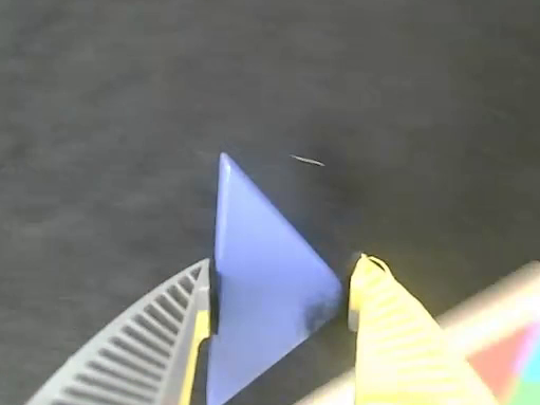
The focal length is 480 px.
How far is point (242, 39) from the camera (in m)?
0.143
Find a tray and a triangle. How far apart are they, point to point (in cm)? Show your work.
Tray: pixel (495, 309), depth ≈ 18.7 cm
Triangle: pixel (262, 273), depth ≈ 13.2 cm
Difference in the image plane ≈ 9.4 cm
Depth difference = 18.7 − 13.2 = 5.5 cm
Distance = √(difference in the image plane² + depth difference²) = √(9.4² + 5.5²) = 10.9 cm
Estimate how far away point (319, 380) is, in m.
0.198
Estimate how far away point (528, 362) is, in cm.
19.6
